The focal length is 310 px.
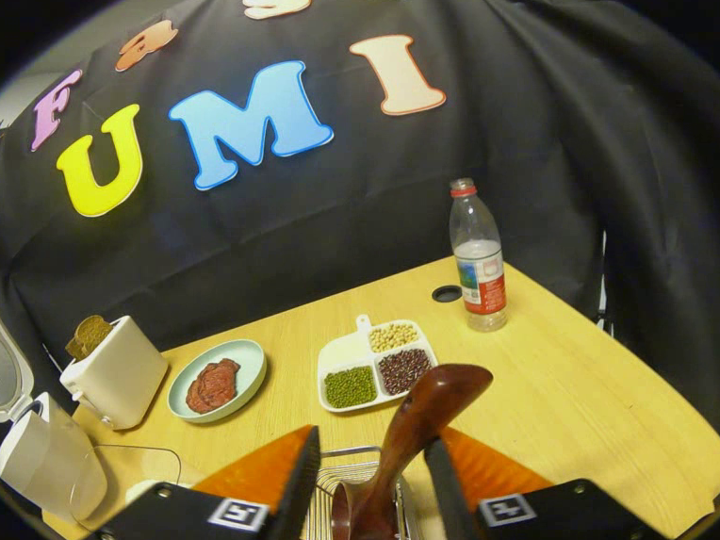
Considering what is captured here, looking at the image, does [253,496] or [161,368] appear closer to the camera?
[253,496]

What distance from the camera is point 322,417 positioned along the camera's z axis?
13.04 inches

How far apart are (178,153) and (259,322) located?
52.2 cm

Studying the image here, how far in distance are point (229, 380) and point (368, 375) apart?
0.784ft

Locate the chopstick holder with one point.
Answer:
(329, 513)

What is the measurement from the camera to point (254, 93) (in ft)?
1.92

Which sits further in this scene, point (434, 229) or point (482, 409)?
point (434, 229)

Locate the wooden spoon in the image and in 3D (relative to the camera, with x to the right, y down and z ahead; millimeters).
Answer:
[414, 428], at (21, 71, 103)

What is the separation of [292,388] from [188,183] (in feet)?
1.94

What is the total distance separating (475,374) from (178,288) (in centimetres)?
80.1

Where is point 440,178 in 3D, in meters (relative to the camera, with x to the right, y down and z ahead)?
(0.196, -0.260, 0.701)

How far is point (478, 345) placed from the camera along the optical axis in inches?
14.48

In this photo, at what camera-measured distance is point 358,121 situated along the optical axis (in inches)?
25.12

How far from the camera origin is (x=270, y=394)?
400 millimetres

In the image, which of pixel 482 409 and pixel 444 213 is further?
pixel 444 213

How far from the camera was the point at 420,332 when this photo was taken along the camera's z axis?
420mm

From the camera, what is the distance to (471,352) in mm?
358

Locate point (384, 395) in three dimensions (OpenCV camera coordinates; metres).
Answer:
(0.028, 0.166, 0.327)

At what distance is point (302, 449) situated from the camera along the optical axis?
0.352ft

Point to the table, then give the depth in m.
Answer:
(592,409), 0.204 m
